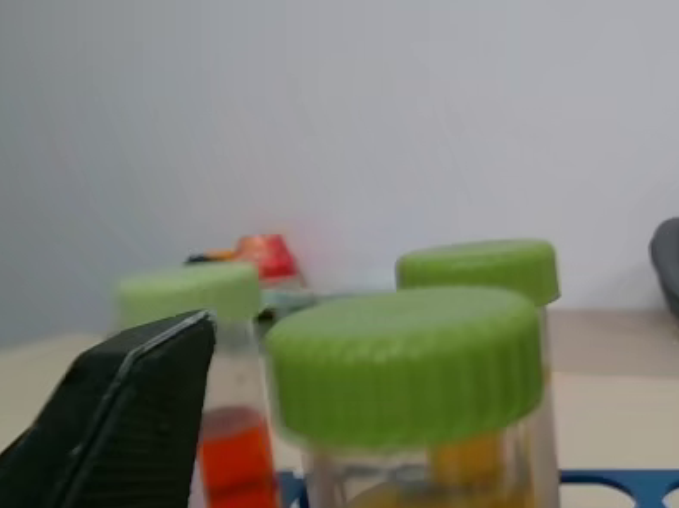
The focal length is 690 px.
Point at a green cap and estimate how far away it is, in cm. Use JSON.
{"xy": [414, 367], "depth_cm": 7.4}
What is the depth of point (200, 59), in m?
0.801
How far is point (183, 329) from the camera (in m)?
0.087
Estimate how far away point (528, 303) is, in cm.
8.7
